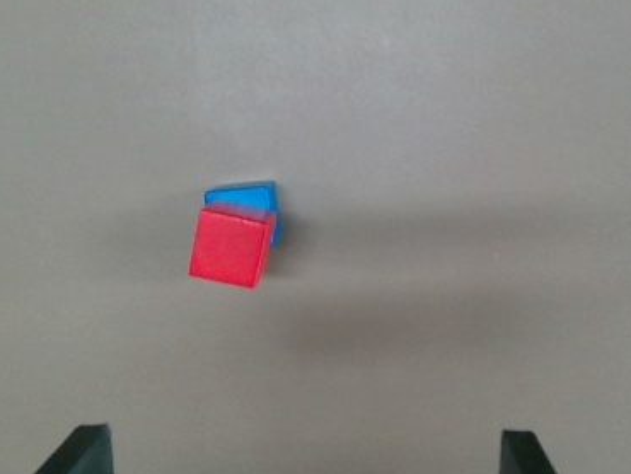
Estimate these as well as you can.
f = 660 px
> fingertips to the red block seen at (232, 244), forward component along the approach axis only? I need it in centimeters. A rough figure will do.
approx. 30 cm
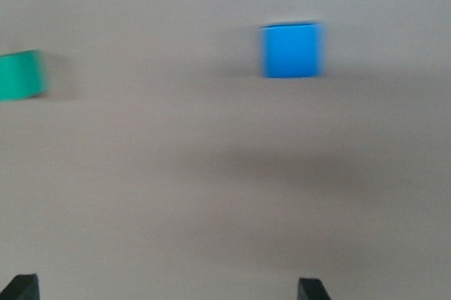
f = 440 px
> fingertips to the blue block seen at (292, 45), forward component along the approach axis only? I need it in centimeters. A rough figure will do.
approx. 26 cm
